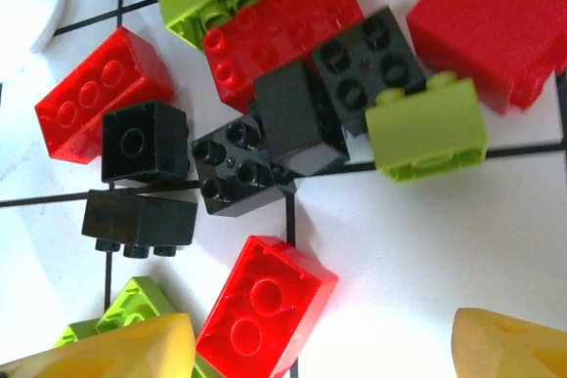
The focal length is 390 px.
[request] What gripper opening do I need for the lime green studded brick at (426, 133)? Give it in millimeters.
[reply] around 31 mm
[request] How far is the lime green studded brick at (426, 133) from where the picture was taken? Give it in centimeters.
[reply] around 11.0 cm
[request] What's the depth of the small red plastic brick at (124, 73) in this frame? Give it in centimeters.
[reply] around 17.0 cm
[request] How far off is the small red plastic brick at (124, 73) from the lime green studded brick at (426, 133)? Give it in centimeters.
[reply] around 13.5 cm
